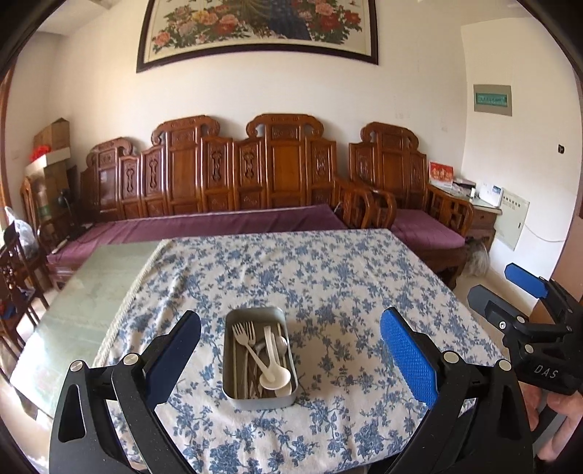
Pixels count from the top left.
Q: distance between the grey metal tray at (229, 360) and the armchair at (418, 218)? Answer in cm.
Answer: About 146.7 centimetres.
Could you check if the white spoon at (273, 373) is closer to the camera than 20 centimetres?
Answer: No
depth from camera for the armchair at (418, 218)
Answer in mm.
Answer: It's roughly 1365 millimetres from the lens.
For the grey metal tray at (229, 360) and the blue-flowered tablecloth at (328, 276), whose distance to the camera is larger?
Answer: The blue-flowered tablecloth.
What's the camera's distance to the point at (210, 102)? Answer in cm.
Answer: Close to 122.4 centimetres.
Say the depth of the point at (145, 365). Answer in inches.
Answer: It's 2.5 inches away.
